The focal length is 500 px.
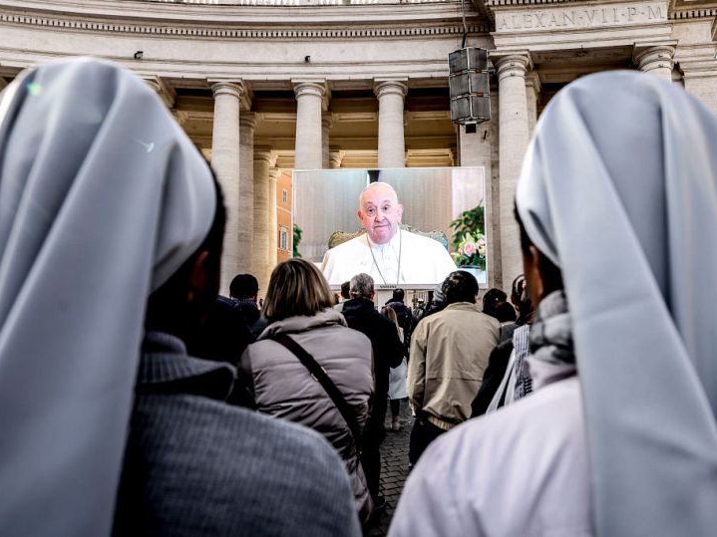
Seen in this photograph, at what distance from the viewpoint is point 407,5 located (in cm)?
1671

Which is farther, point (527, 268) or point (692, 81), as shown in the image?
point (692, 81)

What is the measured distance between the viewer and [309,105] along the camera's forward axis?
17172 mm

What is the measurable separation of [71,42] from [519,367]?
19.4 metres

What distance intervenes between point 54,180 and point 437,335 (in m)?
3.16

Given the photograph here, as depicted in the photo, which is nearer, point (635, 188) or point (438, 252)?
point (635, 188)

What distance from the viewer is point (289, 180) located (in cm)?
4095

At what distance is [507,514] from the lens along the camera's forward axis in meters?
0.87

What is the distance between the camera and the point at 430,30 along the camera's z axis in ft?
55.6

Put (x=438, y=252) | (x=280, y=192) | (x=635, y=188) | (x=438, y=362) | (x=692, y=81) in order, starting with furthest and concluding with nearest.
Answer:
1. (x=280, y=192)
2. (x=692, y=81)
3. (x=438, y=252)
4. (x=438, y=362)
5. (x=635, y=188)

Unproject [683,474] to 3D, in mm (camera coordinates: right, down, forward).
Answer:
(522, 331, 792)

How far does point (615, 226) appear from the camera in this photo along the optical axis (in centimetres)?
86

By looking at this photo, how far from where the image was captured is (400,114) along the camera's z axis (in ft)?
55.7

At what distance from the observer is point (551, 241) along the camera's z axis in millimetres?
1025

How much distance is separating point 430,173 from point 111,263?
14130 millimetres

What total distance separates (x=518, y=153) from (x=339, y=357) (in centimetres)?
1367

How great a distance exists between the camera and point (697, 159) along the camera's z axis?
916mm

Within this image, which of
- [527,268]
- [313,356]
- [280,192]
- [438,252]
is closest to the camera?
[527,268]

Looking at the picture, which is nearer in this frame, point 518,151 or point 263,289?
point 518,151

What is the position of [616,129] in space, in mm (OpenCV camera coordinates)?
(492, -266, 942)

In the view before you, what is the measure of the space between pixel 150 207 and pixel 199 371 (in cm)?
31

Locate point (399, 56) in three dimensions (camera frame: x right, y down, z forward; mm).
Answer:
(1416, -7329, 17197)

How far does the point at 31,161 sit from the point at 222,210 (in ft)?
1.27
